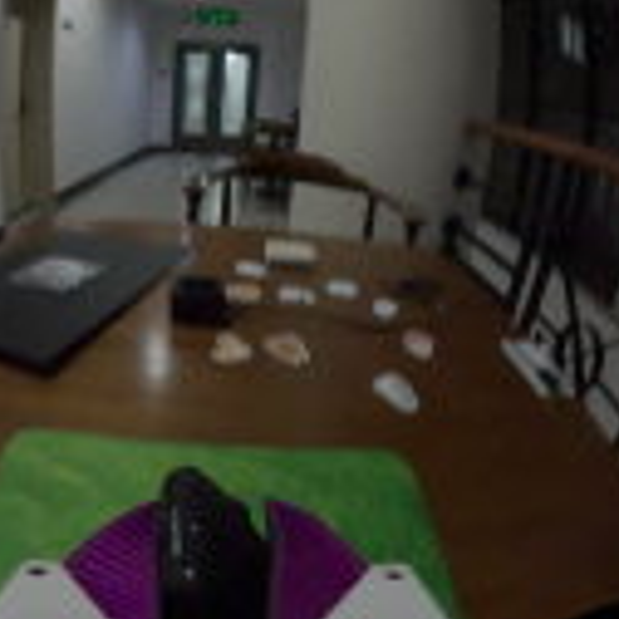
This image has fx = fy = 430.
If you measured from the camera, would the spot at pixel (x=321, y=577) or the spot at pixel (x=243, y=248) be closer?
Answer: the spot at pixel (x=321, y=577)
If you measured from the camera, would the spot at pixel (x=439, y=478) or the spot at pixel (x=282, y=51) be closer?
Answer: the spot at pixel (x=439, y=478)
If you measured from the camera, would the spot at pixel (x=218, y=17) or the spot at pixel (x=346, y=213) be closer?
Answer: the spot at pixel (x=346, y=213)
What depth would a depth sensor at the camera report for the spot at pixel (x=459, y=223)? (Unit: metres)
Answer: 1.58 meters
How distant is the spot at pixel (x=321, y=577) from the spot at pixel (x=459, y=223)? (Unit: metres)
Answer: 1.65 meters
